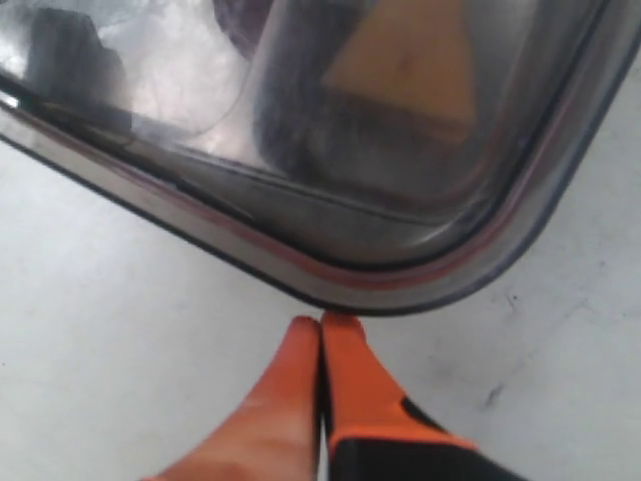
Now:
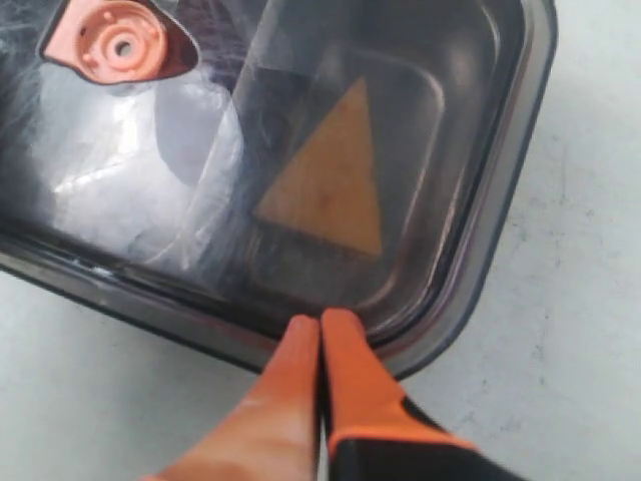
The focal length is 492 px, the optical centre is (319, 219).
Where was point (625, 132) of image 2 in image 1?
out of view
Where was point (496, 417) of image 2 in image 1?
[618, 301]
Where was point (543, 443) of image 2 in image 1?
out of view
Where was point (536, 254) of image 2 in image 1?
out of view
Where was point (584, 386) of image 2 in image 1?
out of view
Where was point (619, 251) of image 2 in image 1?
out of view
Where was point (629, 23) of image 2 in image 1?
out of view
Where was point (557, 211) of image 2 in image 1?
out of view
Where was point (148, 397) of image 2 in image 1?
[231, 285]
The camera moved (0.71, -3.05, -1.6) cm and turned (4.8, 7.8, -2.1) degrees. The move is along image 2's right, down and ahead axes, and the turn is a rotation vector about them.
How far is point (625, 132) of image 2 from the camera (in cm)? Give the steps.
Same point in image 1: out of view, so can't triangulate
Depth ≈ 20.7 cm
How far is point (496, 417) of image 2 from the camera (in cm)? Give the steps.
Same point in image 1: (618, 301)
Lens distortion: small
Corrected for the turn = (618, 301) rotated by (-4.8, -7.8, 2.1) degrees = (533, 346)
Shift in y = 346 - 417 = -71 px
Pixels from centre = 346 - 219 = 127 px
Depth = (focal length * move down - pixels from centre * move ahead) / shift = (492 * (-3.05) - 127 * (-1.6)) / (-71) = (-1500.6 - (-203.2)) / (-71) = -1297.4 / (-71) = 18.3 cm
